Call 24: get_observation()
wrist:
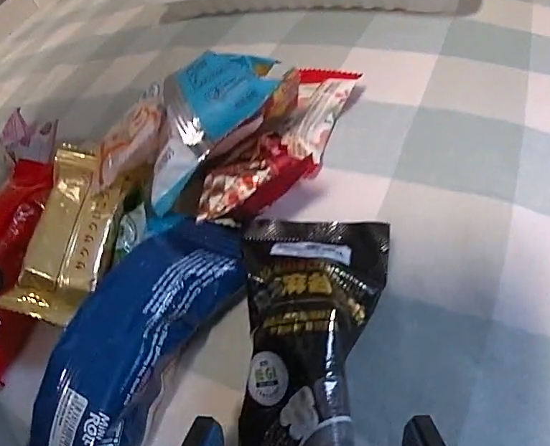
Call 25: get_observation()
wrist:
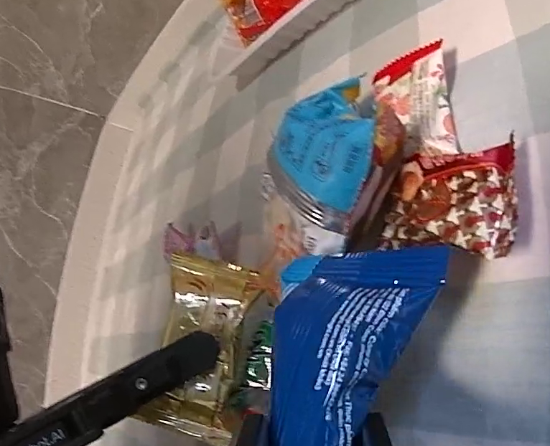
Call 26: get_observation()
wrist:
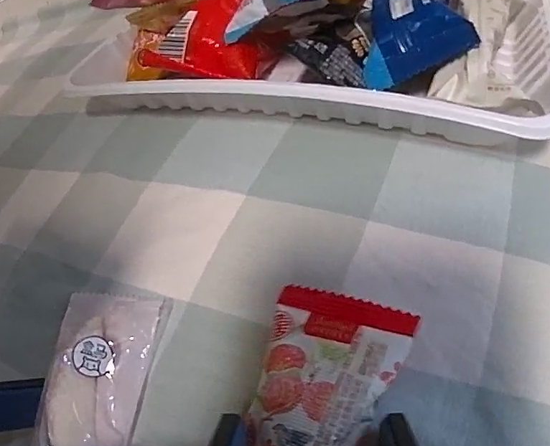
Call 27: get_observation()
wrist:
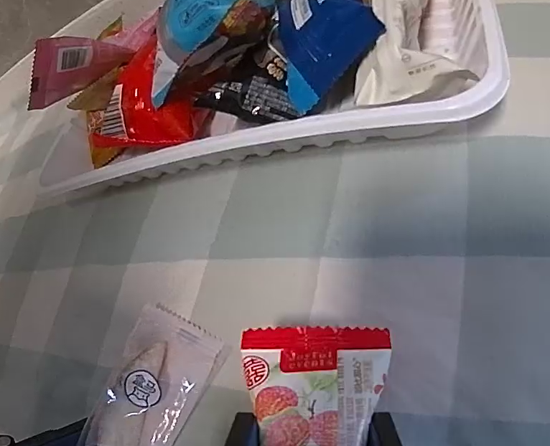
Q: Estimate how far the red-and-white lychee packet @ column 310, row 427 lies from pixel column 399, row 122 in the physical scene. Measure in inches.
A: about 4.1 inches
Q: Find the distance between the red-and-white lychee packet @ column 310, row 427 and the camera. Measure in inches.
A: about 4.2 inches
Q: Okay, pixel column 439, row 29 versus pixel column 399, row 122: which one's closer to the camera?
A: pixel column 399, row 122
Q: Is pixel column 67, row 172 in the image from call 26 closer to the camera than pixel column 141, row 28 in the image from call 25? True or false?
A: true
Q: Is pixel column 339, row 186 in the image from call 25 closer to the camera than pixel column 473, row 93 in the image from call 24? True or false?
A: true
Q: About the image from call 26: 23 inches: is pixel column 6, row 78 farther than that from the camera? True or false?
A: false
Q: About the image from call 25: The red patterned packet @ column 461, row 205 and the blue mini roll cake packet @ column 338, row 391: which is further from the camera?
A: the red patterned packet
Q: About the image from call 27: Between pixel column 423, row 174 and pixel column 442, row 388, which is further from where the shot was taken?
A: pixel column 423, row 174
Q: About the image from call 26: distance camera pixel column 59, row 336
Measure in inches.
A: about 6.6 inches
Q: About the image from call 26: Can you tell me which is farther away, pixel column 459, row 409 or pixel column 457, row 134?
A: pixel column 457, row 134
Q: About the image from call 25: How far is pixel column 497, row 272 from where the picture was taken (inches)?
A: about 5.5 inches
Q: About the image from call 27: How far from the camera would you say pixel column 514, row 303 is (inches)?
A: about 4.8 inches
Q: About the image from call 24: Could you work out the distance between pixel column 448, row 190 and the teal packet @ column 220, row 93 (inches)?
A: about 4.1 inches
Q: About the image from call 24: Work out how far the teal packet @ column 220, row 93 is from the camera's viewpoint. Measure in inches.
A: about 7.0 inches
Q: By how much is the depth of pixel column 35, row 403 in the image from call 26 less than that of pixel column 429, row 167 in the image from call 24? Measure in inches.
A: 2.1 inches
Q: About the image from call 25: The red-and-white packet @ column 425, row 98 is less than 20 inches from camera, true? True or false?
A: true
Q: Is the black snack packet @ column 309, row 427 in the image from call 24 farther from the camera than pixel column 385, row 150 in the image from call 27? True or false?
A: false
